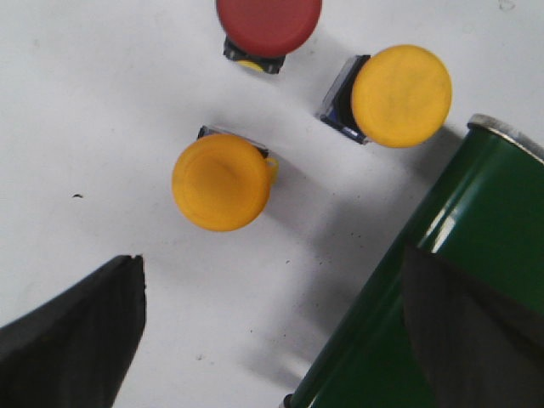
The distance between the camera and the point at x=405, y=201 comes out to 24.5 centimeters.
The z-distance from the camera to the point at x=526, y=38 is 23.4 centimeters.
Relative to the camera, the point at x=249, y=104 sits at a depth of 23.0 centimeters.
